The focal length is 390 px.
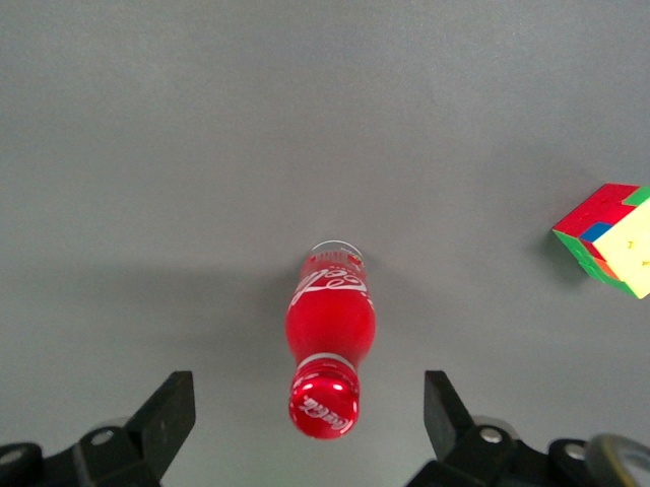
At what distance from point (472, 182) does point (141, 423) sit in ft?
0.918

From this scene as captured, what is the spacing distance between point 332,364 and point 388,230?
174mm

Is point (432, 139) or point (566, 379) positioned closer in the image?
point (432, 139)

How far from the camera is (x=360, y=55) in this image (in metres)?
0.290

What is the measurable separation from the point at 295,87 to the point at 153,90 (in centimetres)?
10.8

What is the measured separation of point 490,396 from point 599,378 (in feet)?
0.323

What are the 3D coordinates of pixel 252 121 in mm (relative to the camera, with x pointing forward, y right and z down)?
(301, -60, -95)

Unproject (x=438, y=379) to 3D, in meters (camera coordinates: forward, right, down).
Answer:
(0.127, 0.035, 0.044)

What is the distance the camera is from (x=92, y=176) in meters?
0.312

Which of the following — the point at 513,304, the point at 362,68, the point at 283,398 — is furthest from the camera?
the point at 283,398

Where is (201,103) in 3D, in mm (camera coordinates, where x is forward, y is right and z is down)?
(299, -98, -108)

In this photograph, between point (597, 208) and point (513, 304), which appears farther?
point (513, 304)

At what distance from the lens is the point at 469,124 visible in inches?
11.81

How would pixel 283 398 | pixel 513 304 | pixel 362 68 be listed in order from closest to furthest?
pixel 362 68, pixel 513 304, pixel 283 398

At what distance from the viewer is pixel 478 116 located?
29.9 cm

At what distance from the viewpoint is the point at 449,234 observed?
32.0 cm

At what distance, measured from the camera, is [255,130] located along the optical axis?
303 mm

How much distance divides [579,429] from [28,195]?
0.524m

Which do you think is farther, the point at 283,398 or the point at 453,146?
the point at 283,398

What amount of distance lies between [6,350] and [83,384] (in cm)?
7.3

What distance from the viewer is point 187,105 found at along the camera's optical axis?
0.982 feet

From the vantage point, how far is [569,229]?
0.976 ft

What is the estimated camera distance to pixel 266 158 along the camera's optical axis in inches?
12.12
